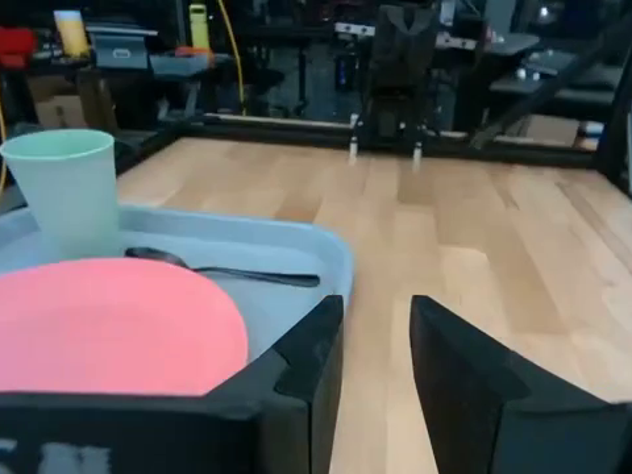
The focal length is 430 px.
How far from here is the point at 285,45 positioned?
124.61 inches

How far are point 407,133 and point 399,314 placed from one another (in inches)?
15.69

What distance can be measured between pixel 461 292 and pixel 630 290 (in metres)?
0.17

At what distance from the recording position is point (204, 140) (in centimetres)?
74.6

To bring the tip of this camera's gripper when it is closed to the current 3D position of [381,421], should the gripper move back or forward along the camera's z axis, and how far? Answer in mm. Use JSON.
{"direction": "forward", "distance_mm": 163}

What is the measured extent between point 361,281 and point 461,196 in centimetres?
25.3

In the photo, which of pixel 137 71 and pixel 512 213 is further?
pixel 137 71

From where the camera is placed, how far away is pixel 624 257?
1.474ft

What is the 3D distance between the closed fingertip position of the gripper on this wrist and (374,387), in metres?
0.21

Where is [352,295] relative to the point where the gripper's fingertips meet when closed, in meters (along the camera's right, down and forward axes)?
(0.017, 0.033, 0.275)

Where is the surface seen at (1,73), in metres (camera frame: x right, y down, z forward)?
(-1.325, -0.692, 1.856)

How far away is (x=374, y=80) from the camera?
1.874 feet

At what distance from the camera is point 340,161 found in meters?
0.68

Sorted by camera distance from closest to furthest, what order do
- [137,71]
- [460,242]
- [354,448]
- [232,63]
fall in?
1. [354,448]
2. [460,242]
3. [137,71]
4. [232,63]

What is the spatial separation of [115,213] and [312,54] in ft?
10.19

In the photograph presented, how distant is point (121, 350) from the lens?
13.13 inches

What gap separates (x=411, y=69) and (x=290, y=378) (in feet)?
1.82

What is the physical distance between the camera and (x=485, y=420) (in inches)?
2.42

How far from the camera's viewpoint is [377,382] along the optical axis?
0.30 m

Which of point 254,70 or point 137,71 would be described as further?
point 254,70

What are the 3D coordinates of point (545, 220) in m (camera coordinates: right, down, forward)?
(0.291, -0.021, 0.523)

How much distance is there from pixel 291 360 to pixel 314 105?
3433 mm

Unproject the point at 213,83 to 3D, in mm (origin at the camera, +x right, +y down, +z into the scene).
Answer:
(-511, -772, 2173)

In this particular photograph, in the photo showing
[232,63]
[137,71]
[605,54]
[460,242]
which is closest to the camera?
[460,242]

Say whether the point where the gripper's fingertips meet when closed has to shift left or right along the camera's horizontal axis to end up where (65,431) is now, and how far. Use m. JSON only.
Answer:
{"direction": "left", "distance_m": 0.037}

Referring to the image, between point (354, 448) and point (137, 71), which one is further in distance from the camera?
point (137, 71)

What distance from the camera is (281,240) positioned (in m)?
0.44
